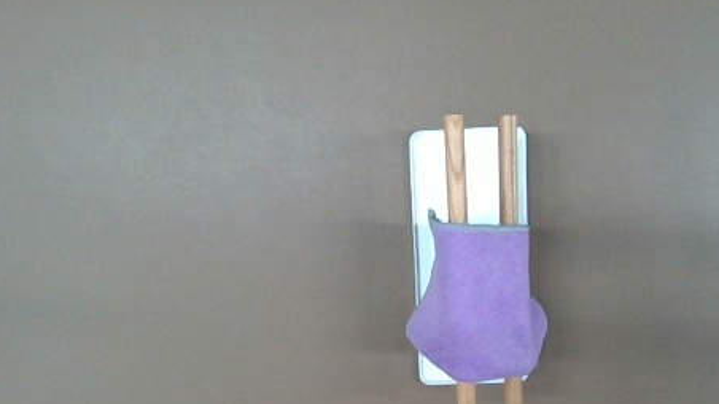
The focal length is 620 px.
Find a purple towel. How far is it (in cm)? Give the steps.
Position in the image: (476, 325)
Edges: (469, 381), (492, 226)
Apparent size = √((492 − 469)² + (381 − 226)²) = 157 px
Physical size ≈ 11.8 cm
Depth = focal length × physical size ÷ apparent size = 620 × 11.8 ÷ 157 = 46.6 cm
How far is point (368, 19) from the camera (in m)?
0.559
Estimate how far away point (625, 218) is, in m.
0.579
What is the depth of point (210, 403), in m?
0.623
